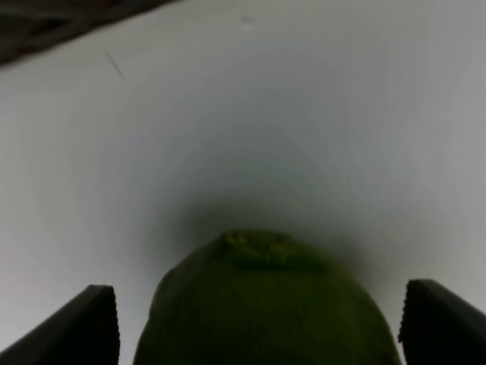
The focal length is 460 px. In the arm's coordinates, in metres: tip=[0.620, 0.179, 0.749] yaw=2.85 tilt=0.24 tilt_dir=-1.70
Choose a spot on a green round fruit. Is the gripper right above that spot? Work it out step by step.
Green round fruit: at (262, 305)
Where the gripper would land: (259, 298)
Error right in the picture: about 0.001 m
Error up in the picture: about 0.007 m
Picture right, in the arm's axes = (cos(yaw), sin(yaw)) = (cos(2.85), sin(2.85)) = (-0.958, 0.287)
Picture up, in the arm's axes = (-sin(yaw), cos(yaw)) = (-0.287, -0.958)
Move = error right * picture right + error up * picture up = 0.001 * (-0.958, 0.287) + 0.007 * (-0.287, -0.958) = (-0.003, -0.006) m
Goal = tip + move = (0.620, 0.179) + (-0.003, -0.006) = (0.617, 0.173) m
Distance to move = sqrt((-0.003)^2 + (-0.006)^2) = 0.007 m
Lined up (within 0.02 m)? 0.007 < 0.02, so yes
